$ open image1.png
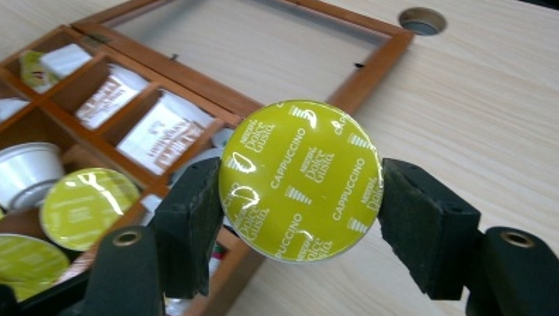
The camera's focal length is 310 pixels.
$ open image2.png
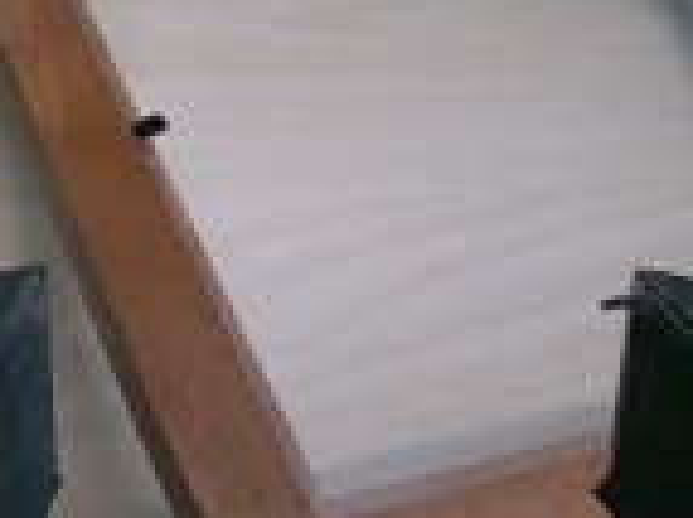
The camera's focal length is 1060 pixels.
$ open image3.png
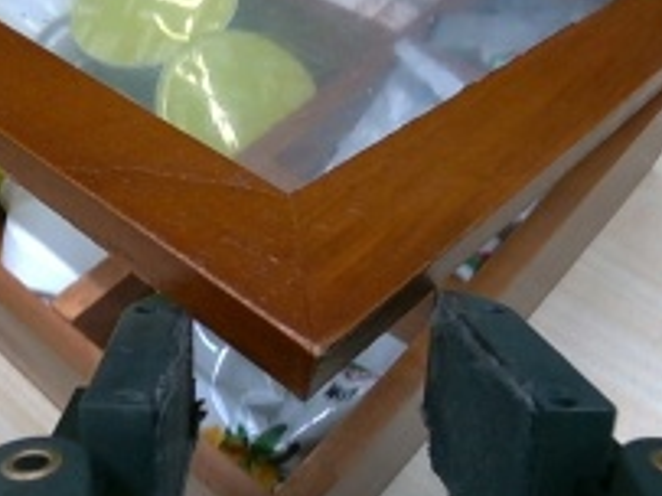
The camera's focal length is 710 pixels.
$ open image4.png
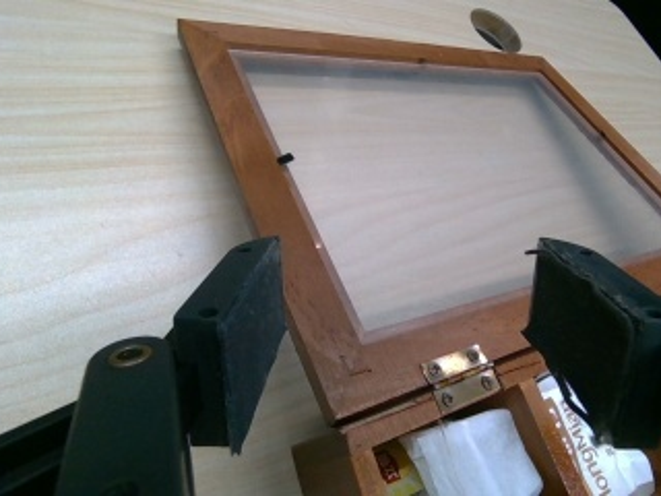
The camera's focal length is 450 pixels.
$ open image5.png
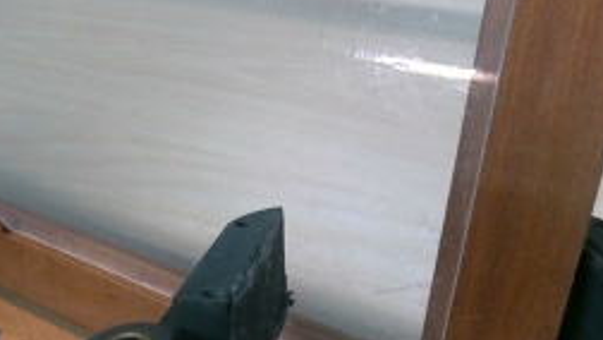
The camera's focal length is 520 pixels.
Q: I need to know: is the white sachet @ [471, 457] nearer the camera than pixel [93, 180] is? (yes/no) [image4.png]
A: Yes
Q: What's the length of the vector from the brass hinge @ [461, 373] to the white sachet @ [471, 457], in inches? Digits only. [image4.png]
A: 1.0
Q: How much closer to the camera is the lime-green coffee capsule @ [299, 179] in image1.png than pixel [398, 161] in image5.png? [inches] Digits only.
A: 5.0
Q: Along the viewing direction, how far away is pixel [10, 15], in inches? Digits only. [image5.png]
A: 15.0
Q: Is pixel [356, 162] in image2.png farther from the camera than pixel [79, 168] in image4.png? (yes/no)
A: Yes
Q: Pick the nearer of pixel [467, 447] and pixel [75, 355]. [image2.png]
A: pixel [75, 355]
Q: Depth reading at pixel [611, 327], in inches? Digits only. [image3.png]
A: 8.3
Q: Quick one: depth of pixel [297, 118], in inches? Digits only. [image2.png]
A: 9.9
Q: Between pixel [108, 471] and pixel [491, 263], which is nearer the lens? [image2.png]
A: pixel [108, 471]
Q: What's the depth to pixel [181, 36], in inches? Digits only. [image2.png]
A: 9.6
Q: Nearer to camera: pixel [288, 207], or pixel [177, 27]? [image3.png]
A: pixel [288, 207]
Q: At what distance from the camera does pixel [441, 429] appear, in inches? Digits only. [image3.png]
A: 3.6
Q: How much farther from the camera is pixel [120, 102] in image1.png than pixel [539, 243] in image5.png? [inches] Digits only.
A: 6.4
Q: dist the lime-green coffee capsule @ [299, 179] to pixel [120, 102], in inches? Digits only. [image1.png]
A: 7.8
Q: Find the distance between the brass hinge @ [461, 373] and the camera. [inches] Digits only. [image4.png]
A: 5.3
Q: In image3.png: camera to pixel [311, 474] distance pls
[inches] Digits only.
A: 4.8
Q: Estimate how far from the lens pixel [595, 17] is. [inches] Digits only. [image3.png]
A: 7.8
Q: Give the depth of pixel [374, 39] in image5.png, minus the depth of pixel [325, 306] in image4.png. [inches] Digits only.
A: 5.2
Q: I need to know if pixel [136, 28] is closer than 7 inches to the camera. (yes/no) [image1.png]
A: No
